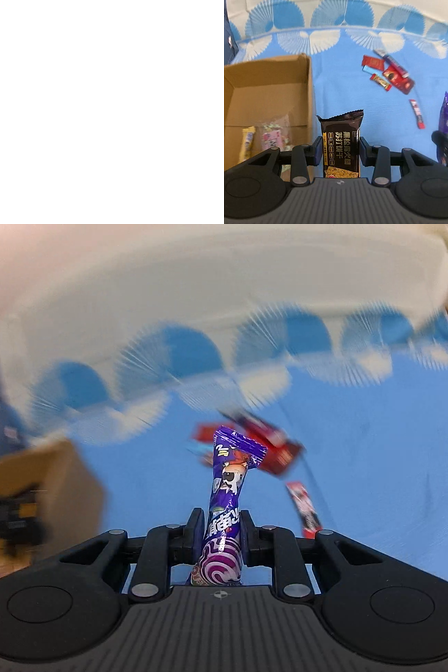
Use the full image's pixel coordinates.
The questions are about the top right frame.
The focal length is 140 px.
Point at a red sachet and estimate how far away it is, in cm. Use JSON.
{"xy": [373, 61], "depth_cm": 45.8}
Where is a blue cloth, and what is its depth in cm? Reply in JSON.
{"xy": [345, 85], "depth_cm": 41.2}
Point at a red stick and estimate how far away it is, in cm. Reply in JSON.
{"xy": [417, 113], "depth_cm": 38.1}
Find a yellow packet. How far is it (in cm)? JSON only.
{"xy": [247, 140], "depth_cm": 26.9}
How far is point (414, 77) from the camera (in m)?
0.45
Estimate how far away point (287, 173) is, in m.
0.26
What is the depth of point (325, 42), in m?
0.49
